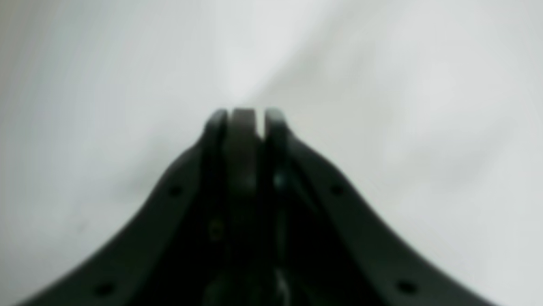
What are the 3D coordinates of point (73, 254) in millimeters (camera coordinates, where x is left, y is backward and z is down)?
(97, -178, 50)

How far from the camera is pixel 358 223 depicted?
0.244ft

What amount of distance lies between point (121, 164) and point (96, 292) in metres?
0.141

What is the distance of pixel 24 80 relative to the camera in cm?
18.5

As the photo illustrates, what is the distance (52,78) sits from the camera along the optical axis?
7.41 inches

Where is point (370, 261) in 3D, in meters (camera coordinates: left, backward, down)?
(-0.017, -0.065, 0.019)

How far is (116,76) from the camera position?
0.642 feet

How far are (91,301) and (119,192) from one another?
14.0cm

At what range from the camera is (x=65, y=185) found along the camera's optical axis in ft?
0.599

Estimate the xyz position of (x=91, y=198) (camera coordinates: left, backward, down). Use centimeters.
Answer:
(9.0, -18.3, 2.3)

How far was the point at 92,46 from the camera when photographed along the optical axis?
0.636 feet

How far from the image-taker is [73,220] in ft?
0.591

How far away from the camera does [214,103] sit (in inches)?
8.00

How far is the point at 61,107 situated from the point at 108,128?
2.6cm

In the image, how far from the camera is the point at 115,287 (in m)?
0.058

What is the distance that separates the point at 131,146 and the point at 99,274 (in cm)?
14.0
